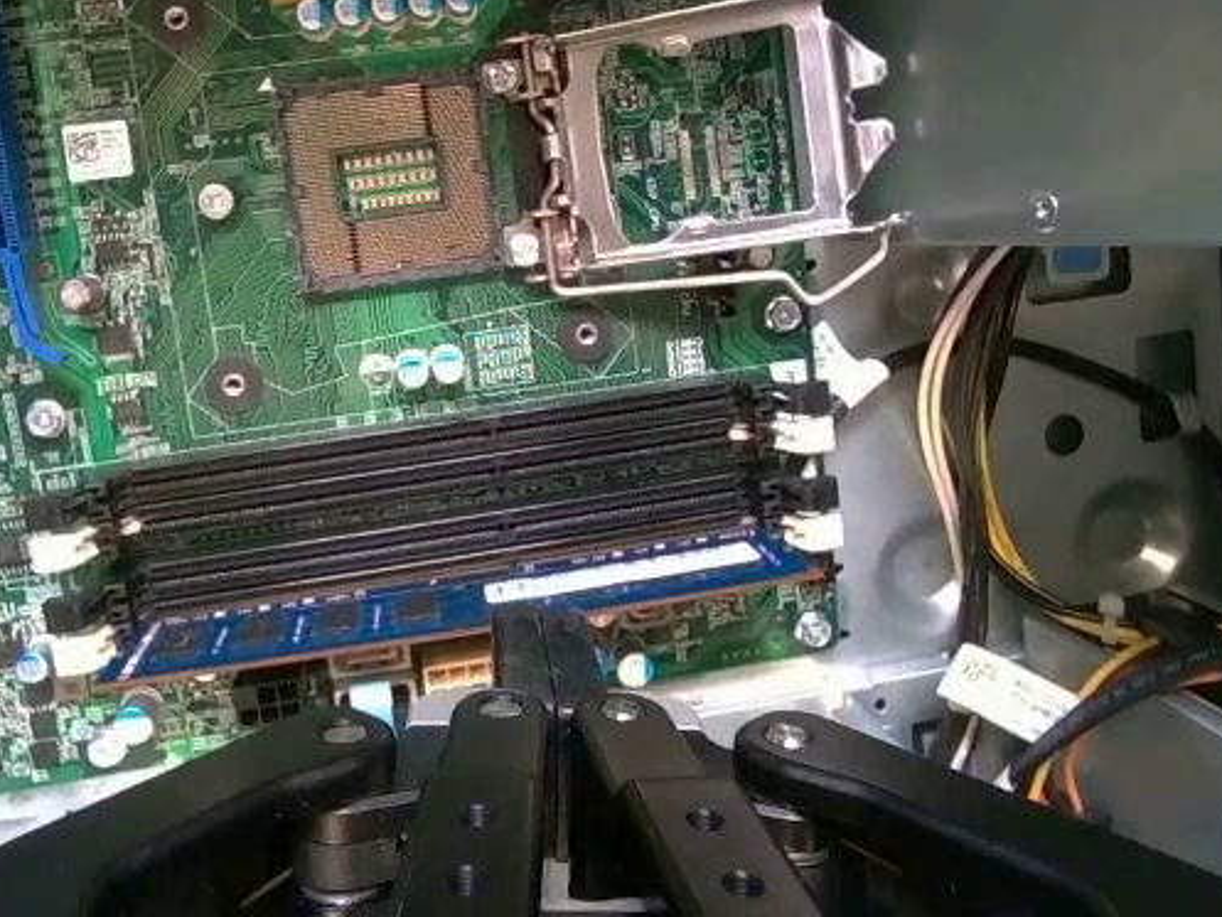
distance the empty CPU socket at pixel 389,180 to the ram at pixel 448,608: 8.7 centimeters
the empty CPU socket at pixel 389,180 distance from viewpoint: 20.2 centimeters
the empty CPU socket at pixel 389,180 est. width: 4.0 centimeters
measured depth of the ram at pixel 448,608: 18.8 centimeters
